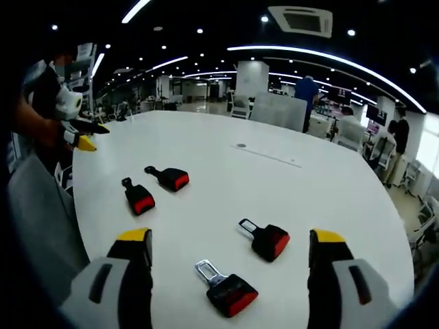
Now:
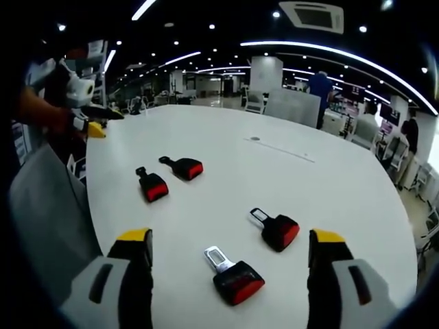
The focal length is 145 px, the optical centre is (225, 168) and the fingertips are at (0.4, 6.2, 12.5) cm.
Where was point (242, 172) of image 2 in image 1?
[229, 181]
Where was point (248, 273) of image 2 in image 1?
[241, 286]
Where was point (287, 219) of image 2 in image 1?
[277, 229]
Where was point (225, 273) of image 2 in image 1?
[218, 287]
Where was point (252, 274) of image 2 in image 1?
[244, 286]
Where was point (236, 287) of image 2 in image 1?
[229, 299]
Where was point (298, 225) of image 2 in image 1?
[288, 235]
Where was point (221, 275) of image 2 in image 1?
[214, 288]
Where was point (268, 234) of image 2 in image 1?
[258, 245]
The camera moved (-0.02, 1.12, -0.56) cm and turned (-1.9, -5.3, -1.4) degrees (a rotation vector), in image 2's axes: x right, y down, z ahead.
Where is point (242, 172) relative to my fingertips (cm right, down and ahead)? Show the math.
Same point in image 1: (229, 181)
Lens distortion: small
With the camera's turn undone = (229, 181) rotated by (1.9, 5.3, 1.4) degrees = (242, 176)
Disparity in y = 176 - 172 = 4 px, too small to triangulate
Estimated depth ≈ 36.3 cm
Right of the camera = (x - centre x) × depth / focal length = (242 - 225) × 36.3 / 145 = 4.3 cm
Down from the camera = (y - centre y) × depth / focal length = (172 - 168) × 36.3 / 145 = 1.0 cm
From the fingertips = (right, down, depth) - fingertips = (4.3, 1.0, 36.3) - (0.4, 6.2, 12.5) = (3.9, -5.2, 23.8) cm
Is that point where the fingertips would close? no
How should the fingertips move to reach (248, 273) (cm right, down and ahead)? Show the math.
Same point in image 1: (241, 286)
Lens distortion: too large to triangulate
Estimated depth ≈ 13.4 cm
Right of the camera ≈ 2.7 cm
Down from the camera ≈ 12.2 cm
From the fingertips = (right, down, depth) - fingertips = (2.7, 12.2, 13.4) - (0.4, 6.2, 12.5) = (2.3, 6.0, 0.9) cm
Is that point where the fingertips would close? no
